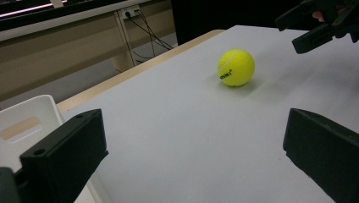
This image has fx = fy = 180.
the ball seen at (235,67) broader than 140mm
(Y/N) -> N
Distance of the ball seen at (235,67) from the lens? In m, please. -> approx. 0.319m
